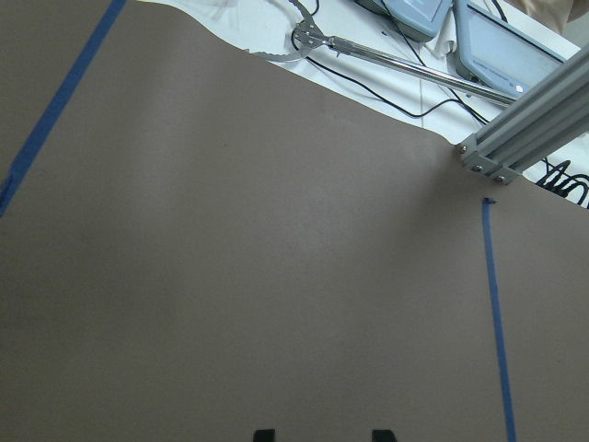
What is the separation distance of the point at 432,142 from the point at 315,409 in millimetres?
309

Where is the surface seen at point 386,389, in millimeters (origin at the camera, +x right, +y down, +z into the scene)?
(66, 121, 311)

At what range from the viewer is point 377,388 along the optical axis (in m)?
0.31

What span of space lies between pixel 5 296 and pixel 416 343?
0.930 feet

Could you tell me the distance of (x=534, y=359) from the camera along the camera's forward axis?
387mm

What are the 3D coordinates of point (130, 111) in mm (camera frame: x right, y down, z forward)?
(-125, -85, 325)

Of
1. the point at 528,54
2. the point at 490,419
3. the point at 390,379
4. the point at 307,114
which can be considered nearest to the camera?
the point at 390,379

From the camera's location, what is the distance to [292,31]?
2.037ft

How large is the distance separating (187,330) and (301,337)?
8.0cm

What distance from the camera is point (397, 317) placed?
13.55 inches

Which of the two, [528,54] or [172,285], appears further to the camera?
[528,54]

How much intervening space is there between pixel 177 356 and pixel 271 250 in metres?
0.10

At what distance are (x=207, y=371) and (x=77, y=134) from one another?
0.608 feet

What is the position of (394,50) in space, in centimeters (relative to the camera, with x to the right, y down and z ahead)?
(16.6, -29.0, 71.5)

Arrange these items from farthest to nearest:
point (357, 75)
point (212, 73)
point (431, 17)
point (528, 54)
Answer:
point (528, 54) > point (431, 17) > point (357, 75) > point (212, 73)

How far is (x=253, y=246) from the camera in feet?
1.04

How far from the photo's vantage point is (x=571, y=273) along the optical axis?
0.47 metres

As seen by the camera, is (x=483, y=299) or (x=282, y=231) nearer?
(x=282, y=231)

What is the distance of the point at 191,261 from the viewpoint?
0.962 ft

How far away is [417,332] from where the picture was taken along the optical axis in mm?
346

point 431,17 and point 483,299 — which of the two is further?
point 431,17

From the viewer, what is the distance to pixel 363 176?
1.310 feet

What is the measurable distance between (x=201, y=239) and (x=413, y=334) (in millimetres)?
184
